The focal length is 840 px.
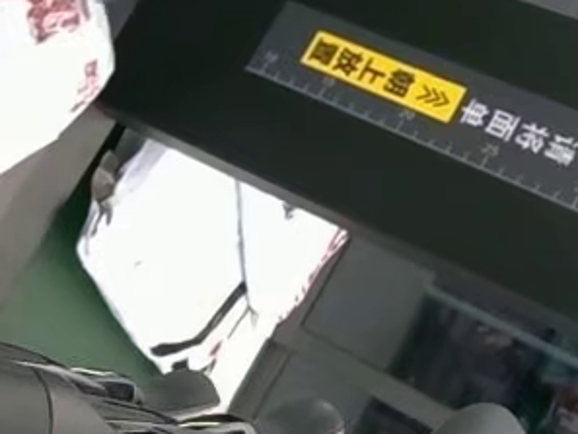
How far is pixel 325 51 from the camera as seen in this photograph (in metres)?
0.45

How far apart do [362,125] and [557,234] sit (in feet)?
0.37

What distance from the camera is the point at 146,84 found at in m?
0.48

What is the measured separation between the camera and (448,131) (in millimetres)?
419

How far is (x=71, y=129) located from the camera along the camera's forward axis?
49.3 centimetres

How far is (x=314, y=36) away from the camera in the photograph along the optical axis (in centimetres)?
45.8

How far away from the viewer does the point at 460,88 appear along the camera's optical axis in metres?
0.42

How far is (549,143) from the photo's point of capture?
0.40m

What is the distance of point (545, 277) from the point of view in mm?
383

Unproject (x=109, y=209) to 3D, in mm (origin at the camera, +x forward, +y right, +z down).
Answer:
(536, -113, -5)

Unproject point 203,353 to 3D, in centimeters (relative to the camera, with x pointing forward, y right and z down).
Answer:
(69.5, -7.0, 11.2)

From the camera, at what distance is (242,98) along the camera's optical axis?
0.46 m

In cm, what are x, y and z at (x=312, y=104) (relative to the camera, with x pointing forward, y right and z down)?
(44.5, 1.3, -6.0)
